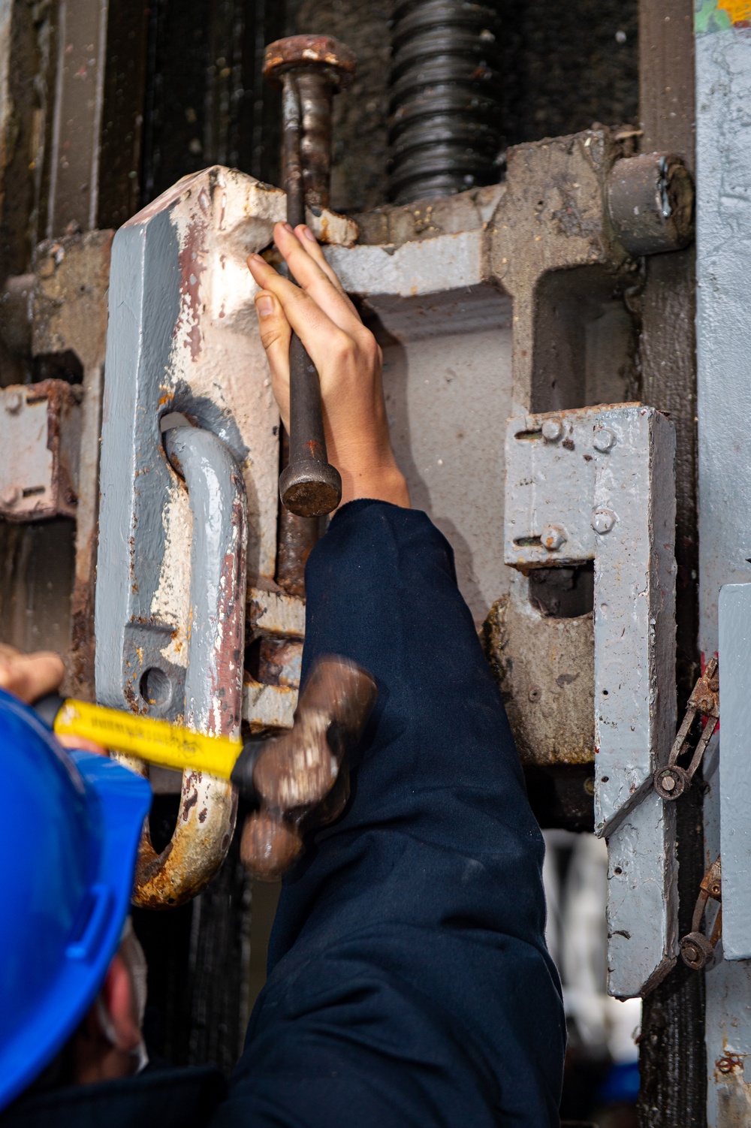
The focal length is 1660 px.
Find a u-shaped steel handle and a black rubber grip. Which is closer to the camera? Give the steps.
U-shaped steel handle: pixel (204, 667), depth ≈ 113.4 cm
Black rubber grip: pixel (247, 770), depth ≈ 97.7 cm
Comparison: 97.7 < 113.4
Closer to the camera: black rubber grip
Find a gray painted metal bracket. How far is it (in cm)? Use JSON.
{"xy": [635, 638], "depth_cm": 107.8}
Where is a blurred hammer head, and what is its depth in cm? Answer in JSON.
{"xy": [305, 767], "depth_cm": 97.1}
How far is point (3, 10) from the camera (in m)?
1.427
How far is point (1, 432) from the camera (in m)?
1.354
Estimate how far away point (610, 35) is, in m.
1.488
